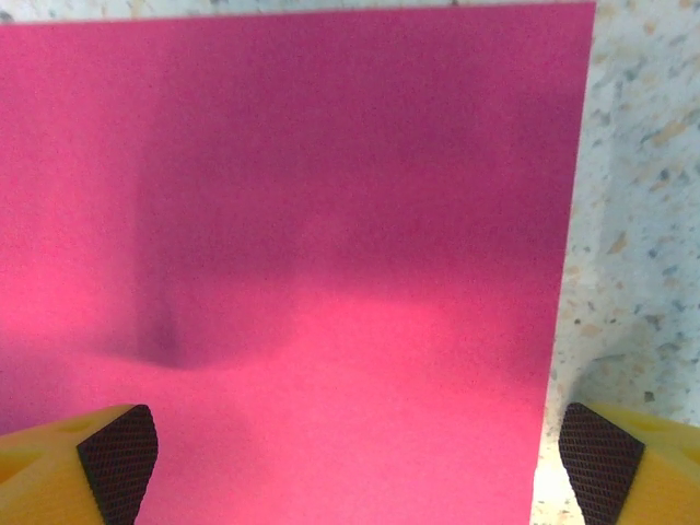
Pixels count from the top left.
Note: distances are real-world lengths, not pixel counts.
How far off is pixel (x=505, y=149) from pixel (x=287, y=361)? about 6.9 cm
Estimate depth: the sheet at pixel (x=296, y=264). about 9.8 cm
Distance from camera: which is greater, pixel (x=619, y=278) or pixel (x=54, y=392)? pixel (x=54, y=392)
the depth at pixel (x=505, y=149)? about 8.6 cm
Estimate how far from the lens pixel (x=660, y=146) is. about 8.2 cm
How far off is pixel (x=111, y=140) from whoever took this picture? about 9.9 cm
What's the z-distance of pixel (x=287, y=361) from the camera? about 10.4 cm
